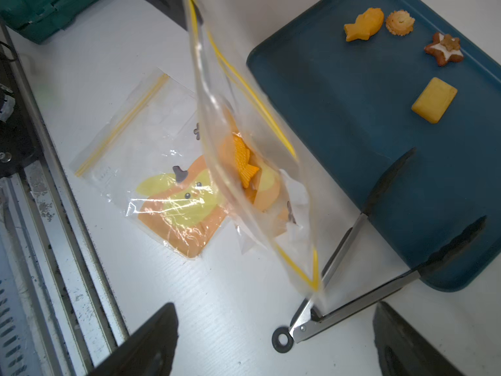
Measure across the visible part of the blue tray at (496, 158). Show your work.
True size ≈ 26.9 cm
Edge pixels: (341, 187), (477, 47)
Size in the image = sqrt((477 - 341)^2 + (187 - 47)^2) = 195 px
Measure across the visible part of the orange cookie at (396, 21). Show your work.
True size ≈ 3.8 cm
Edge pixels: (386, 20), (413, 25)
Size in the image = sqrt((413 - 386)^2 + (25 - 20)^2) = 27 px
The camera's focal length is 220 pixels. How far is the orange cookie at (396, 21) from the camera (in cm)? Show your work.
Depth = focal length * true size / size in the image = 220 * 3.8 / 27 = 31.0 cm
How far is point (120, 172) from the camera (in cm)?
29.5
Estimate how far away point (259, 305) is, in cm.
24.9
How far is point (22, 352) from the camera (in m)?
0.245
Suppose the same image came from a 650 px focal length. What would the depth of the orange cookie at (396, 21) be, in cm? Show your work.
Depth = focal length * true size / size in the image = 650 * 3.8 / 27 = 91.5 cm
